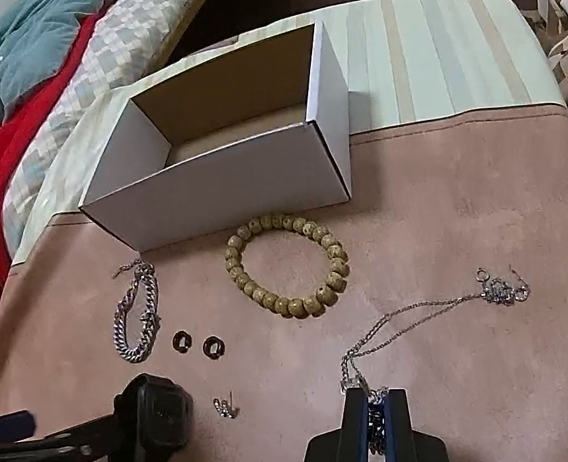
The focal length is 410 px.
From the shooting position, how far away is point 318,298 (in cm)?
22.2

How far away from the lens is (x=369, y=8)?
1.275ft

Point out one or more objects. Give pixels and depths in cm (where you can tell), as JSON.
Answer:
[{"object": "thin silver chain", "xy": [376, 429]}, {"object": "pink mat", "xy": [477, 218], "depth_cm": 21.3}, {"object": "bead bracelet", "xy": [287, 266]}, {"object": "white box", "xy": [226, 158], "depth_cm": 22.9}]

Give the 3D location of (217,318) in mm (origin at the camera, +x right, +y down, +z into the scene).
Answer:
(-43, 53, 252)

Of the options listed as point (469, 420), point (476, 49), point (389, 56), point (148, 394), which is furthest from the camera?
point (389, 56)

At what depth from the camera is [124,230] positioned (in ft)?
0.96

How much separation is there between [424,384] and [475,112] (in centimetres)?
19.0

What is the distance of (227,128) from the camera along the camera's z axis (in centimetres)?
35.6

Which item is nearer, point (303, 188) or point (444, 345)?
point (444, 345)

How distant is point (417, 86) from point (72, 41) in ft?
2.49

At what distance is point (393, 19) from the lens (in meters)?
0.36

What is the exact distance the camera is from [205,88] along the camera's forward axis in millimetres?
325

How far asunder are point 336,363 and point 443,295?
67mm

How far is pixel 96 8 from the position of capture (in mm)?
808

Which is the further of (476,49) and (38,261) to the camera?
(38,261)

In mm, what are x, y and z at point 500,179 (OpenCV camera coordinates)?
(128, -35, 220)

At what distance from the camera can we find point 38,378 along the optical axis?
12.14 inches

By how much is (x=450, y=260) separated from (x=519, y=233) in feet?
0.14
